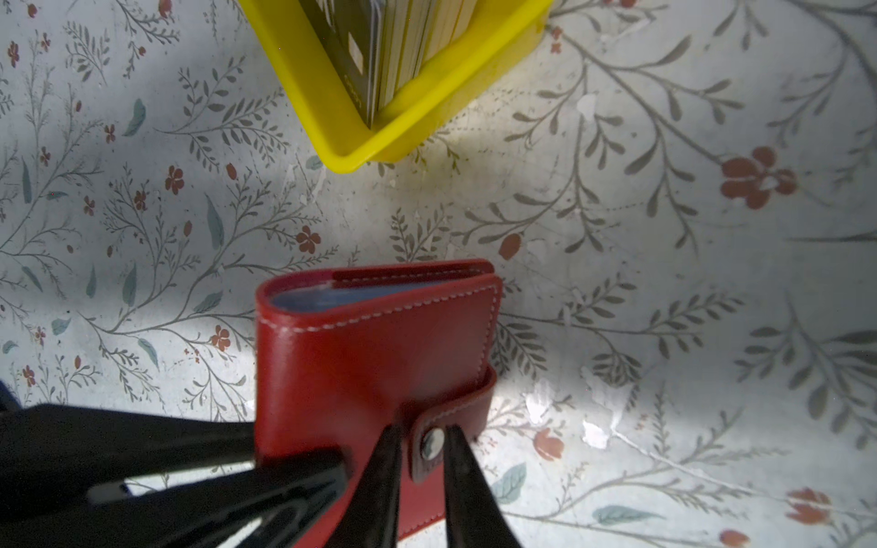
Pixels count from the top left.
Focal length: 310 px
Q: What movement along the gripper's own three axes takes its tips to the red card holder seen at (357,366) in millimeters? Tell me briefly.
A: 17 millimetres left, 33 millimetres up and 4 millimetres back, gripper frame.
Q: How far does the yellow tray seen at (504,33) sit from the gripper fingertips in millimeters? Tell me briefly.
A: The yellow tray seen at (504,33) is 114 millimetres away.
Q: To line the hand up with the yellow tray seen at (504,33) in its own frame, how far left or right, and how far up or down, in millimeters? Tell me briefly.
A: The gripper should go 21 millimetres right and 104 millimetres up.
